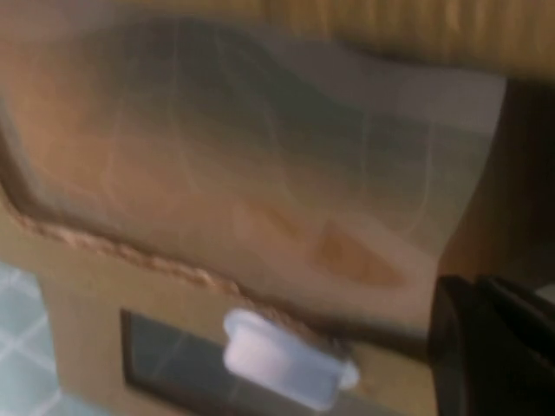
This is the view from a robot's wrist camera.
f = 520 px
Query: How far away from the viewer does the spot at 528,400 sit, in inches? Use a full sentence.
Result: From the lens, the spot at 528,400 is about 2.8 in away.
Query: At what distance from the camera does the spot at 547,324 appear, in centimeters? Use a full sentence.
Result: Looking through the camera, the spot at 547,324 is about 9.2 cm away.
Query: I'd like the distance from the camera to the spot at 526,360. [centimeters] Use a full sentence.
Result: The distance between the lens and the spot at 526,360 is 8.3 cm.
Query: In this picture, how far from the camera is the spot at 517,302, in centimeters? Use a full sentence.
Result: The camera is separated from the spot at 517,302 by 10.0 cm.
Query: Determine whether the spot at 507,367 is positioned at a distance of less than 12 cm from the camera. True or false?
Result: True
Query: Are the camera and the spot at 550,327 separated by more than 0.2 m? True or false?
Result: False
